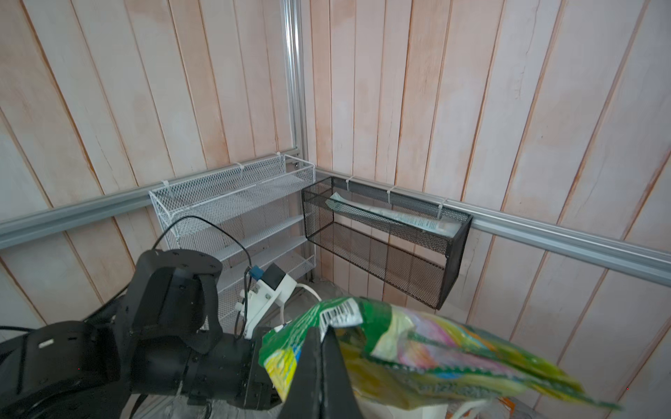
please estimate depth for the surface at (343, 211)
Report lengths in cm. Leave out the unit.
51.3
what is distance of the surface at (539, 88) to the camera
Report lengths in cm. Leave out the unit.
35.9
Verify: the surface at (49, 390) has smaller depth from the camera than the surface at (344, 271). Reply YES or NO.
YES
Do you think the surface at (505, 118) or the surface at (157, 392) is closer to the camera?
surface at (157, 392)
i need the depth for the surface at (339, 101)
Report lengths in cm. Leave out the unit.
61.9
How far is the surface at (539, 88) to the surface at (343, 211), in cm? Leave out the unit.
37.2
